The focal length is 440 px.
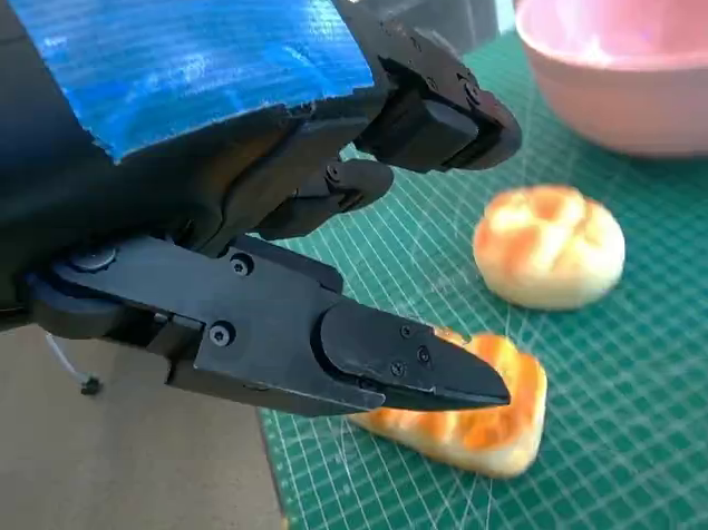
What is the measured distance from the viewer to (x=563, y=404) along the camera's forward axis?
0.724ft

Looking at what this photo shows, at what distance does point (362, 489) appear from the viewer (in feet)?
0.746

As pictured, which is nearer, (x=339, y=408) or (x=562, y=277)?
(x=339, y=408)

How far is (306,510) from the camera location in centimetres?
23.0

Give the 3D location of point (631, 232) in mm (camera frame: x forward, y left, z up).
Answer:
(271, -173, 21)

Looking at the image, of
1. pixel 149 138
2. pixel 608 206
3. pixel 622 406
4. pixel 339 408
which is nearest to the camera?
pixel 149 138

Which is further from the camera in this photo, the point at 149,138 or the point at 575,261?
the point at 575,261

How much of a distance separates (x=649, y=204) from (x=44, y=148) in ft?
1.055

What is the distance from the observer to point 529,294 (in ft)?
0.815

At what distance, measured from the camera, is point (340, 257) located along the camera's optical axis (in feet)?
1.129

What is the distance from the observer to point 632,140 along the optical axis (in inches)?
10.54

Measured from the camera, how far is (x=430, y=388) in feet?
0.361

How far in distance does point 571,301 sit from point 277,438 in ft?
0.621

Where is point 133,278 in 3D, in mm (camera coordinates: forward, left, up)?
(66, 34, -2)

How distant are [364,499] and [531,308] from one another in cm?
14.3

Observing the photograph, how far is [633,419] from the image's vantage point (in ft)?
0.675

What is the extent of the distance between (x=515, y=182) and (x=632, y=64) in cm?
11.7

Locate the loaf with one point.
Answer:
(461, 410)
